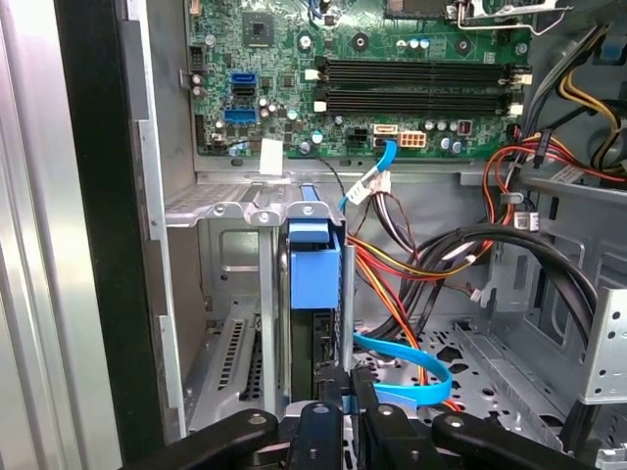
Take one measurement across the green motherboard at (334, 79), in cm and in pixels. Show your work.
Actual size ≈ 20.6 cm
Edges: (190, 79), (481, 79)
Size in the image = 481 − 190 = 291 px
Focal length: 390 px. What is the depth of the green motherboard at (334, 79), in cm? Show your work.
Distance from the camera = focal length × actual size / size in the image = 390 × 20.6 / 291 = 27.6 cm
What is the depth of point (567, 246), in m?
0.244
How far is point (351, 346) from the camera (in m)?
0.188
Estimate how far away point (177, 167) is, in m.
0.241
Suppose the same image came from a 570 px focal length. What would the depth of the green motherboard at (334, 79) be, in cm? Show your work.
Distance from the camera = focal length × actual size / size in the image = 570 × 20.6 / 291 = 40.4 cm
